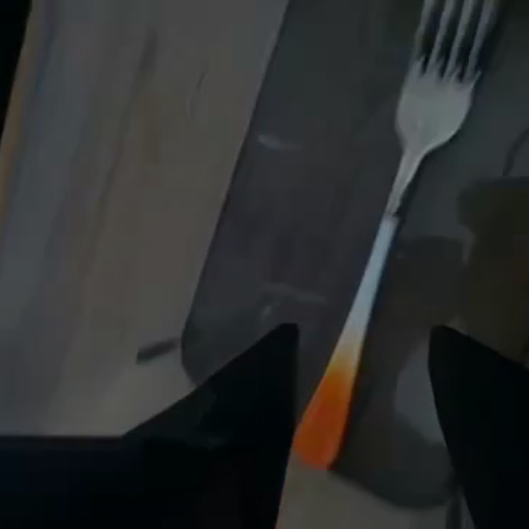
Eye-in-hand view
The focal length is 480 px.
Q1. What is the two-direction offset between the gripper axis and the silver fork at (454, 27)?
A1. Right: 2.8 centimetres, up: 7.6 centimetres

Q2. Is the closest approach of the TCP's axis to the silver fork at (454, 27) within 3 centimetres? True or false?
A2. False

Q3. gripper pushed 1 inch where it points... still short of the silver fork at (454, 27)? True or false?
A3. True

